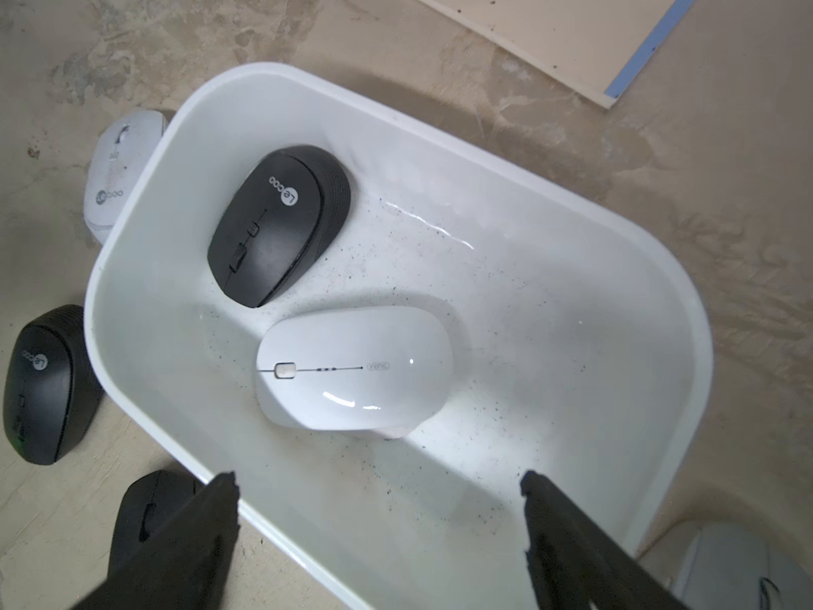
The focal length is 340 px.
### Which do the jaws come closer to, the shallow white plastic storage box at <566, 303> or the white mouse at <353, 369>?
the white mouse

### Ignoring left-right and up-down, how far ahead of the fingers along the gripper's pointing direction is the black mouse at <282, 221>?
around 128 millimeters

### What translation, sideways and vertical only, points the jaws at the black mouse at <282, 221>?
57 millimeters to the left, 40 millimeters up

